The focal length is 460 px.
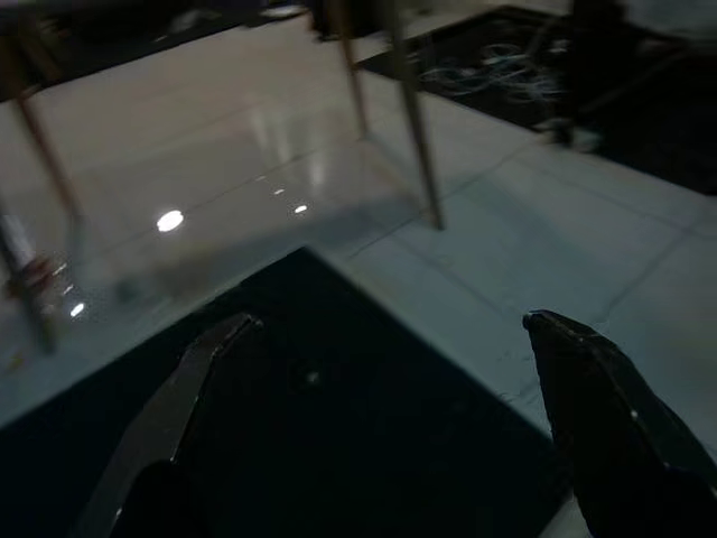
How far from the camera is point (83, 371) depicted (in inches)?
39.16

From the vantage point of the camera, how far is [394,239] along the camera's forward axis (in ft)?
3.982

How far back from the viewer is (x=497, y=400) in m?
0.889

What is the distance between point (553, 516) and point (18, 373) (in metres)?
1.119

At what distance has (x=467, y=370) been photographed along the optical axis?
3.059 feet

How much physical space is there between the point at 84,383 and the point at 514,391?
89.2 cm

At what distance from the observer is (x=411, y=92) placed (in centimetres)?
101.3

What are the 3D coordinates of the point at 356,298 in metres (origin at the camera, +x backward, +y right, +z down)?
(-1.073, -0.011, 0.071)

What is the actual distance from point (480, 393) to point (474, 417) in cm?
5.0

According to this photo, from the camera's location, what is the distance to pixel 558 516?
0.759 metres

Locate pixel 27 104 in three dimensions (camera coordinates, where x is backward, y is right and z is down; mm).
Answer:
(-1133, -827, -404)

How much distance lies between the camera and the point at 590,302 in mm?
1024

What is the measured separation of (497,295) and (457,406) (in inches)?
11.68

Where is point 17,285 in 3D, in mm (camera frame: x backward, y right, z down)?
(-941, -708, 35)

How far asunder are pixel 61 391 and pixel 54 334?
154 mm

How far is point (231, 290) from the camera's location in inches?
44.14

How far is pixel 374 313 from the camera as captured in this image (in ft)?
3.412
